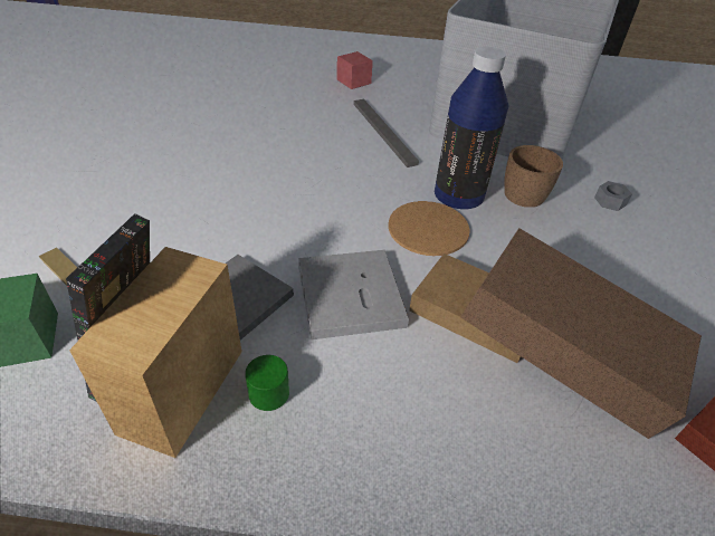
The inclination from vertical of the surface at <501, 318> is 0 degrees.
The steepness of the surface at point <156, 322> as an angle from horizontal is 0 degrees.
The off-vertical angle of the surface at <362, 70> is 0 degrees.
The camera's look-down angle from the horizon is 44 degrees.
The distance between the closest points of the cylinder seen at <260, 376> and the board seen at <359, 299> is 4.7 centimeters.
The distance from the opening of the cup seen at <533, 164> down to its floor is 4.7 centimeters.
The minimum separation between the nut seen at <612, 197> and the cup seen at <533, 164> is 5.7 centimeters.
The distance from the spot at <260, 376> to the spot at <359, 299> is 12.5 centimeters.
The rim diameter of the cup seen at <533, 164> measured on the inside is 5.4 centimeters.
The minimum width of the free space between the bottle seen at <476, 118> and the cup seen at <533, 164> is 1.9 centimeters.
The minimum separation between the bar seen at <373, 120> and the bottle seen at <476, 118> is 4.2 centimeters.
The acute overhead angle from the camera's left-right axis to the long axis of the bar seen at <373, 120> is 67 degrees.
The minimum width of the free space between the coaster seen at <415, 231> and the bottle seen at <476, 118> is 0.5 centimeters.
